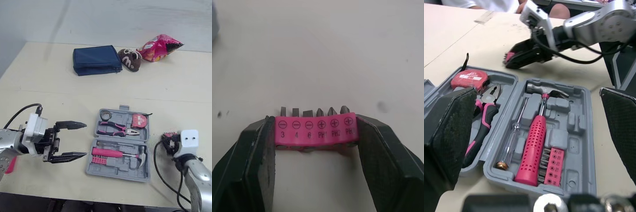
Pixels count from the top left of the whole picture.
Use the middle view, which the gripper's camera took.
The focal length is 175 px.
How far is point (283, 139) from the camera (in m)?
0.094
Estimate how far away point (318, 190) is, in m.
0.086
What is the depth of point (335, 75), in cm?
12.9
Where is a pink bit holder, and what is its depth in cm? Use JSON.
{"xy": [315, 133], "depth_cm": 9.6}
